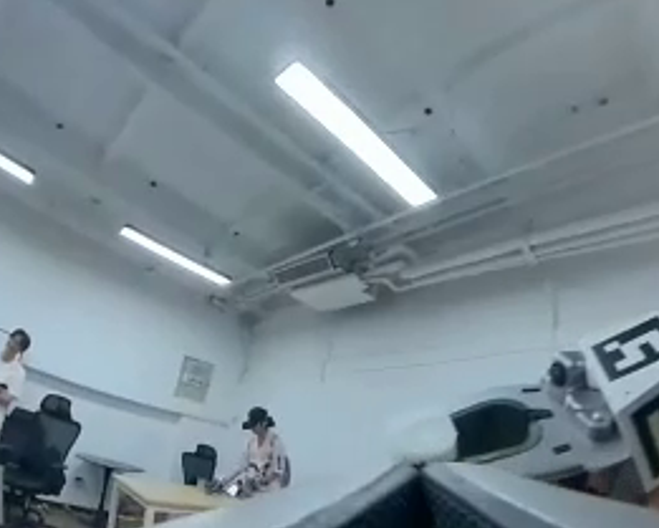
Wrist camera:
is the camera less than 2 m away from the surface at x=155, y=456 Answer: no
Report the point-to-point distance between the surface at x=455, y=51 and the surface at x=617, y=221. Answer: 1.66 m or so.
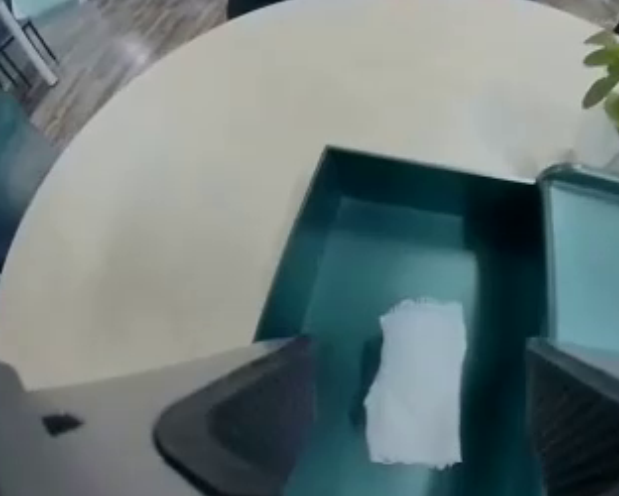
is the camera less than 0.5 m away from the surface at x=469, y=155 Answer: yes
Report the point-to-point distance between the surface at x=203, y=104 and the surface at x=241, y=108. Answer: 0.05 m or so.
